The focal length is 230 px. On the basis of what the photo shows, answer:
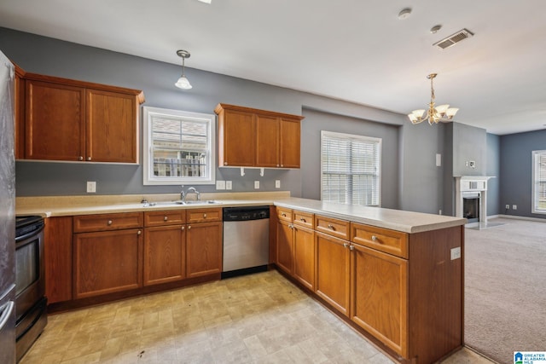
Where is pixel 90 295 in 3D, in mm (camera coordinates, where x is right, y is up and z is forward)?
(-1783, -1105, 2229)

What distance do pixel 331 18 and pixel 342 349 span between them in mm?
2909

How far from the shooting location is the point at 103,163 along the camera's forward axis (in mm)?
2596

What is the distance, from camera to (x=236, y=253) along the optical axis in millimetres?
2898

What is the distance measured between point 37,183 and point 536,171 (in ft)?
37.8

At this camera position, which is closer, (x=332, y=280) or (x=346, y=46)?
(x=332, y=280)

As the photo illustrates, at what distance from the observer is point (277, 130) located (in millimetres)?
3453

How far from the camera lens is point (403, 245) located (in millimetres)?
1479

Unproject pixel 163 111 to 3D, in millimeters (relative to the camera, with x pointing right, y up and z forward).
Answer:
(-1471, 950, 3068)

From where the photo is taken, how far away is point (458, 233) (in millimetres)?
1686

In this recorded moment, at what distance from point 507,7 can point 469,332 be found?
2.87m

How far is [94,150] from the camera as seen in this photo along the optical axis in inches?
98.1

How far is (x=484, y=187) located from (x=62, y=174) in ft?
30.6

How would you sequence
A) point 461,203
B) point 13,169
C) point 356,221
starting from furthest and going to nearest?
point 461,203 → point 356,221 → point 13,169

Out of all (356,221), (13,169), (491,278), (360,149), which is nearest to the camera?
(13,169)

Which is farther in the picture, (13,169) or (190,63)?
(190,63)

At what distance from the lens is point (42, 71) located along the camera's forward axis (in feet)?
8.34

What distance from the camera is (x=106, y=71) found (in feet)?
9.22

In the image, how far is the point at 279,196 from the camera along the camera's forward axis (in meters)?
3.86

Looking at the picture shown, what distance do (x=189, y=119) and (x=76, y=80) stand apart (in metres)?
1.24

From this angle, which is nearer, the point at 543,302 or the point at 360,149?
the point at 543,302

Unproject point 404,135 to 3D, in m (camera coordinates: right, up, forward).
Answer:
(3.16, 1.10, 5.48)

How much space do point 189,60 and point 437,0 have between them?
2748mm
